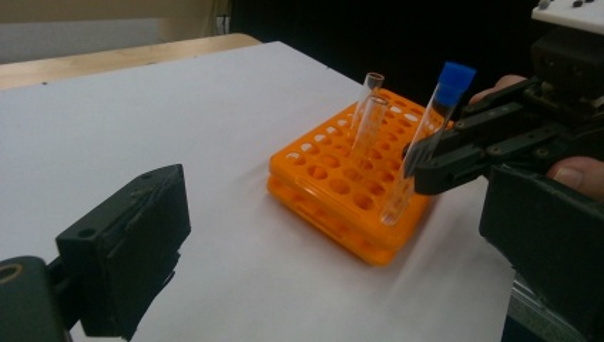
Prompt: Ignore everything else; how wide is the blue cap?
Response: about 1.5 centimetres

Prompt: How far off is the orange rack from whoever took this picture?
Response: about 24.3 centimetres

